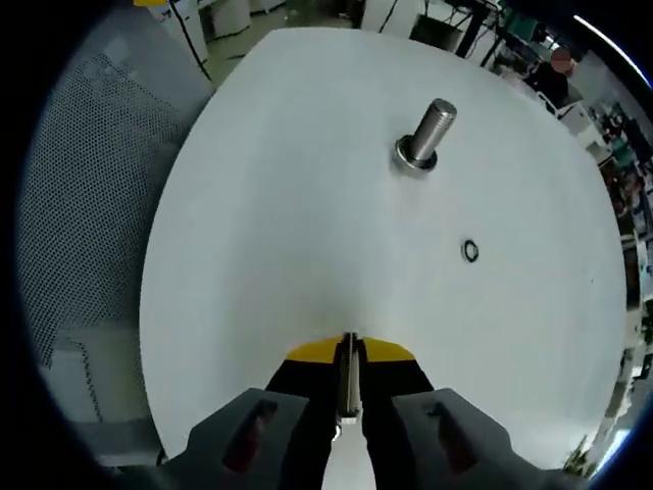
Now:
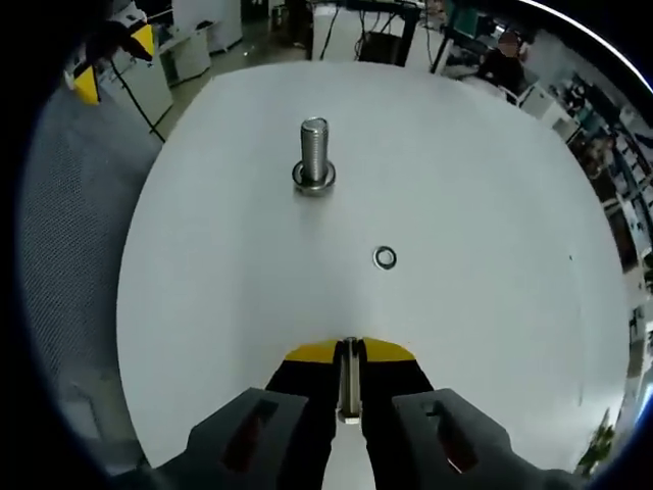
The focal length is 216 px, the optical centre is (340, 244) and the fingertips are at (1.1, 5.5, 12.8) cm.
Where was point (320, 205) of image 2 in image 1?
[416, 186]
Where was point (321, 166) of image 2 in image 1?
[430, 147]
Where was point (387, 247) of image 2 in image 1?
[470, 240]
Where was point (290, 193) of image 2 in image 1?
[382, 167]
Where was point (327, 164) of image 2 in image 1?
[430, 146]
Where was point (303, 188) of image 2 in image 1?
[404, 165]
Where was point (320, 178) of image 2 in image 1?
[425, 158]
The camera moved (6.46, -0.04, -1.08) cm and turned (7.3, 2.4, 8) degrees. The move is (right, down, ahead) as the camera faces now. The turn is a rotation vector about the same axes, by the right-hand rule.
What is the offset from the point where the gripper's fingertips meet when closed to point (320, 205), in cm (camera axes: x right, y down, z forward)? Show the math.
Match in image 1: (416, 186)
Lens distortion: small
Corrected for the turn = (416, 186) rotated by (-7.3, -2.4, -8) degrees = (398, 206)
Parallax in x = 398 - 320 = 78 px
Pixels from centre = 398 - 340 = 58 px
Depth = (focal length * move right - pixels from centre * move ahead) / parallax = (216 * 6.46 - 58 * (-1.08)) / 78 = (1395.36 - (-62.64)) / 78 = 1458 / 78 = 18.7 cm
Right of the camera = (x - centre x) * depth / focal length = (320 - 340) * 18.7 / 216 = -1.7 cm
Down from the camera = (y - centre y) * depth / focal length = (205 - 244) * 18.7 / 216 = -3.4 cm
Offset = (right, down, depth) - fingertips = (-1.7, -3.4, 18.7) - (1.1, 5.5, 12.8) = (-2.8, -8.9, 5.9) cm
Between the fingers? no
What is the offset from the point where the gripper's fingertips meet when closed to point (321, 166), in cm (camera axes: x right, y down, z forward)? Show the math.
Match in image 1: (430, 147)
Lens distortion: too large to triangulate
Depth by eye ~ 15.9 cm
Right of the camera ~ -1.5 cm
Down from the camera ~ -6.0 cm
Offset = (right, down, depth) - fingertips = (-1.5, -6.0, 15.9) - (1.1, 5.5, 12.8) = (-2.6, -11.5, 3.1) cm
Between the fingers? no
